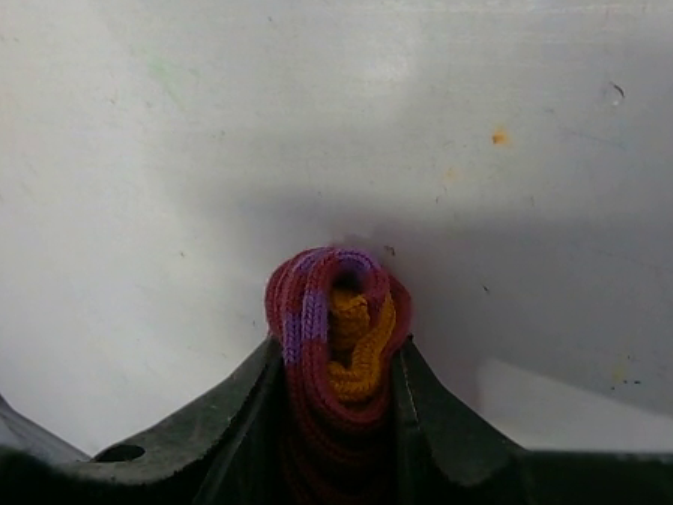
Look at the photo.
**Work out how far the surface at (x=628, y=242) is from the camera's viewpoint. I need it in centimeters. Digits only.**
10.4

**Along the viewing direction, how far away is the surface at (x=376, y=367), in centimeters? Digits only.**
12.5

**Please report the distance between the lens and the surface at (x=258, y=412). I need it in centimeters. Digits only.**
9.4

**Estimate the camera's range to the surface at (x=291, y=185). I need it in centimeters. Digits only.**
14.8

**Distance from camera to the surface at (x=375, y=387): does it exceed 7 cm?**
Yes

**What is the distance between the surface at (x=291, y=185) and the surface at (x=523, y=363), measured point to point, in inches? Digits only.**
2.8

